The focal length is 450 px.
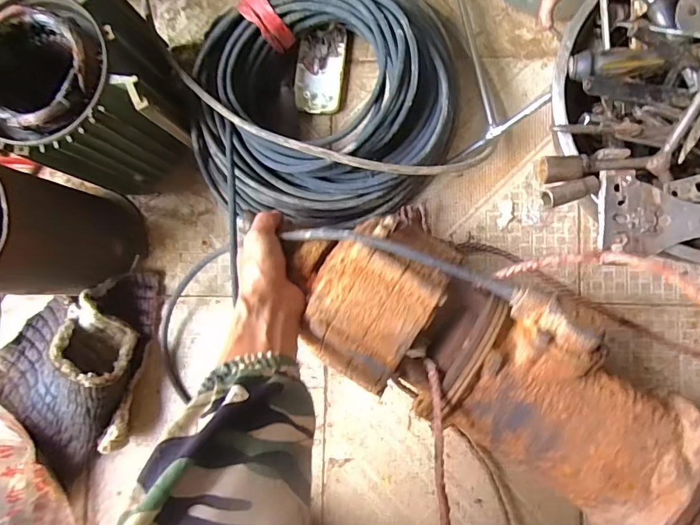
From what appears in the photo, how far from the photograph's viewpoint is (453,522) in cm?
52.4

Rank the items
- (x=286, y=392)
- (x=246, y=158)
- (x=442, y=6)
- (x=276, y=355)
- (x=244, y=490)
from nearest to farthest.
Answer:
(x=244, y=490) < (x=286, y=392) < (x=276, y=355) < (x=246, y=158) < (x=442, y=6)

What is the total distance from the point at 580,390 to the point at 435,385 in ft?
0.42

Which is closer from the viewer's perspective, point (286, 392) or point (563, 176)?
point (286, 392)

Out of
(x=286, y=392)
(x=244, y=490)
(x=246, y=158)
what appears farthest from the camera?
(x=246, y=158)

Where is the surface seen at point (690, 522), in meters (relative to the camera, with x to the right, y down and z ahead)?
(0.284, 0.217, 0.351)

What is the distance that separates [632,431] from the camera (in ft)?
1.22

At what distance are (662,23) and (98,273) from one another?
66.1cm

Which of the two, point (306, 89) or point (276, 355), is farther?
point (306, 89)

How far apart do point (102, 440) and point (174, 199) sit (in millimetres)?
308

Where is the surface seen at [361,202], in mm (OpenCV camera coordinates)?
(14, -68, 519)

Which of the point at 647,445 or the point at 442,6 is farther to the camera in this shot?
the point at 442,6

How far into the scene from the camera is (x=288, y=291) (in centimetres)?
43.0

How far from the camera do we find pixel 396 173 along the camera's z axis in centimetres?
47.4

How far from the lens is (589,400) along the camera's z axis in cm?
38.2

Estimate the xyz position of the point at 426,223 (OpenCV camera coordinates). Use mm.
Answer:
(94, -47, 545)

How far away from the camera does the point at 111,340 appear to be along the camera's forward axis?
0.58m

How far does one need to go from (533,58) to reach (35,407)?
0.75 meters

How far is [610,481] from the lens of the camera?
1.213 feet

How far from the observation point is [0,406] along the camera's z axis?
0.60 metres

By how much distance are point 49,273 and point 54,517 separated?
308 millimetres

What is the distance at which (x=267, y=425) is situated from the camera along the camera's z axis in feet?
1.05

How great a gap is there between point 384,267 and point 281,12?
32.4cm
